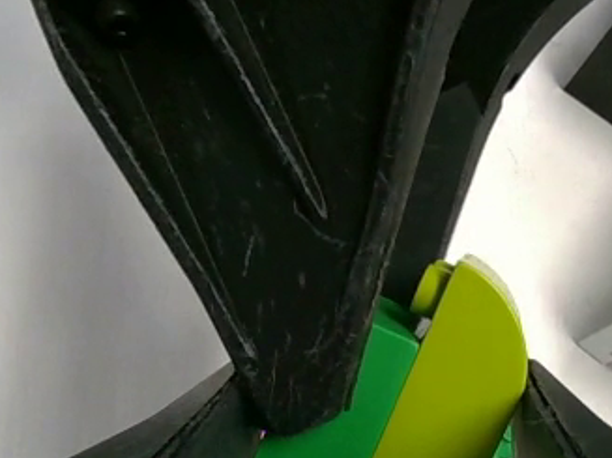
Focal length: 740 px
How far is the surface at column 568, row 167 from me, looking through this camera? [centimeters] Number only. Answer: 42.3
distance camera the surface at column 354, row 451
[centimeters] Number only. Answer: 12.3
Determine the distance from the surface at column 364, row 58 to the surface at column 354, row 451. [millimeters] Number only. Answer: 65
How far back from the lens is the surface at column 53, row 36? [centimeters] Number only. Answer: 12.1
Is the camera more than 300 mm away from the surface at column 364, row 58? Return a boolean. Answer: false
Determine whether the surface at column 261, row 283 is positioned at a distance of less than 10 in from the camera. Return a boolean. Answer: true
